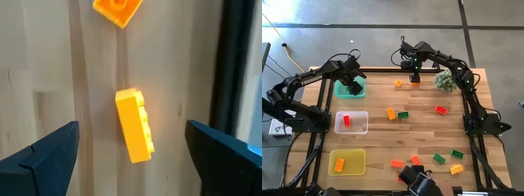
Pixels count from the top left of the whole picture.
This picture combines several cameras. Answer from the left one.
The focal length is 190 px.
Input: Can you tell me the distance from the gripper's fingers to the yellow block seen at (x=134, y=125)? Measure in millimetres. Leave out the unit.
Output: 60
Input: Distance from the end of the fingers to the small orange block seen at (x=119, y=3), please. Measure in millimetres. Leave out the unit.
Output: 104
